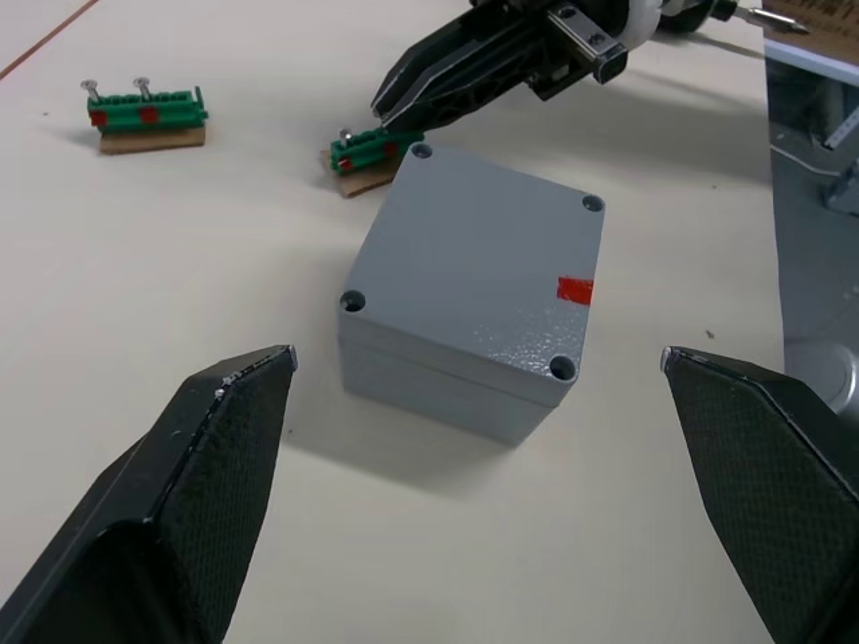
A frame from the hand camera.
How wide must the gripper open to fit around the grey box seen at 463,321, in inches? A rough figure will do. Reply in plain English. I'd say 3 in.
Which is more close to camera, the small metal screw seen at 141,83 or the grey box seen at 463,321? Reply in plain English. That's the grey box.
